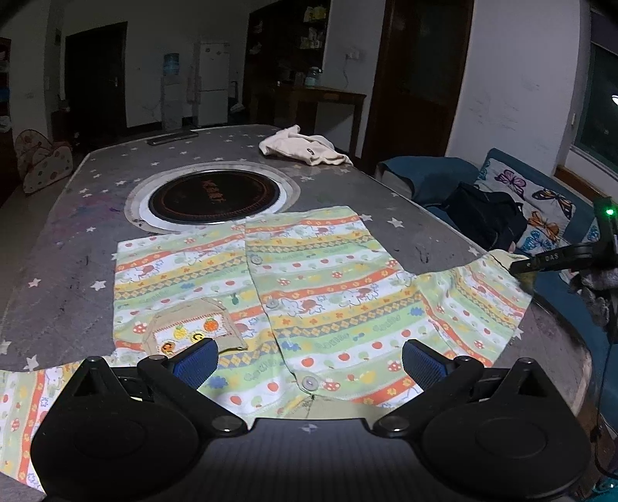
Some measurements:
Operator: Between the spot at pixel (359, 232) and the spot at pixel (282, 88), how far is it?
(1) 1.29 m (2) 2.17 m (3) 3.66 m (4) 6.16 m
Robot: (2) 2.17 m
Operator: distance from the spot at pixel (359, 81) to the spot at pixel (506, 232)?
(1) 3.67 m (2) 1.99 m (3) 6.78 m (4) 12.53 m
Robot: (2) 1.99 m
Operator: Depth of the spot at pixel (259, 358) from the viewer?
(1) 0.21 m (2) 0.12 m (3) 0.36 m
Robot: (1) 0.21 m
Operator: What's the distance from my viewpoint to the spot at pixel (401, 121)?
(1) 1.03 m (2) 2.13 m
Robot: (2) 2.13 m
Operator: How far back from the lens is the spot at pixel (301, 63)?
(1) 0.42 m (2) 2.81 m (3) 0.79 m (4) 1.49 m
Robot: (2) 2.81 m
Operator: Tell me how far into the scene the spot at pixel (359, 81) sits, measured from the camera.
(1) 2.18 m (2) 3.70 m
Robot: (1) 2.18 m
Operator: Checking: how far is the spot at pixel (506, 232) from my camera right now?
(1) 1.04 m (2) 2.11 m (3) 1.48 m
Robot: (1) 1.04 m
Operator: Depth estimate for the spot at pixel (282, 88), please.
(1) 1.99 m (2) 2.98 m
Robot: (1) 1.99 m
